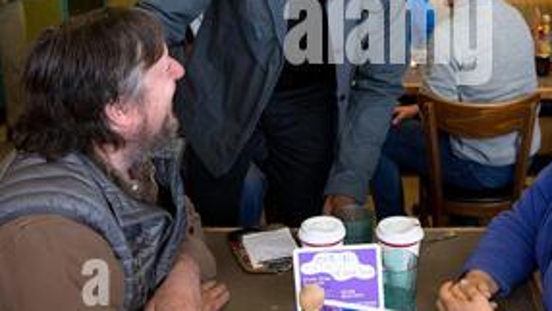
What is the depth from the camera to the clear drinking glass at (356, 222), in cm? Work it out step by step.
Edges: (334, 215), (373, 215)
True size across the view ≈ 8.2 cm
Size in pixels = 373 - 334 = 39 px
Focal length ≈ 780 px
Depth = focal length * true size / size in pixels = 780 * 8.2 / 39 = 164.0 cm
